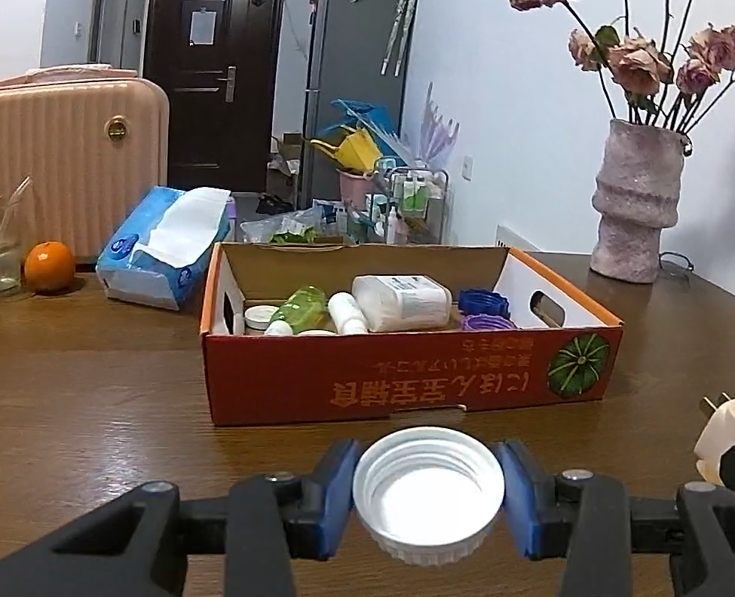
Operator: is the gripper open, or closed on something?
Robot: closed on something
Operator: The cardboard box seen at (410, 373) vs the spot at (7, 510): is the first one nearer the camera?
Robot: No.
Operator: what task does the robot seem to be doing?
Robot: probably sorting caps and bottles into a box
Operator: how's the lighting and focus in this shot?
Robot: well lit indoors, mostly sharp
